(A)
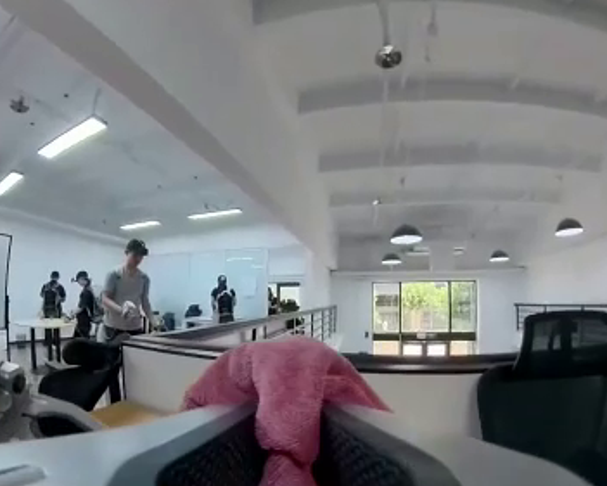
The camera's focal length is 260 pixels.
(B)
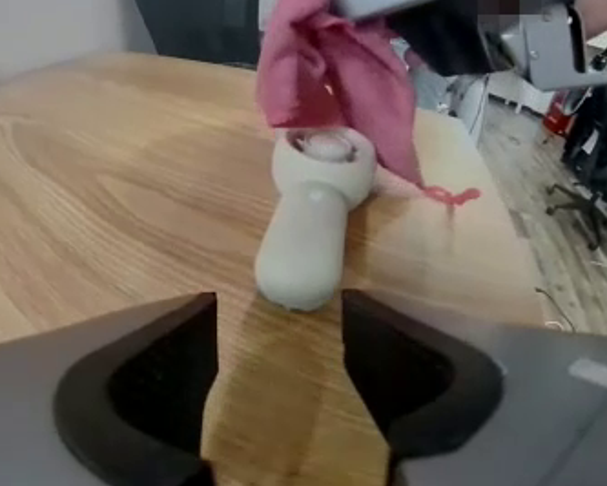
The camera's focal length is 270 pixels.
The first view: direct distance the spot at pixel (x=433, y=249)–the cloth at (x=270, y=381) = 23 feet.
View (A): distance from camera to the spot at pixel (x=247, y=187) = 8 feet.
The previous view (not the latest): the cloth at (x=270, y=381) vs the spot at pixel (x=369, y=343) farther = The spot at pixel (x=369, y=343).
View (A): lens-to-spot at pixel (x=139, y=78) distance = 3 feet.
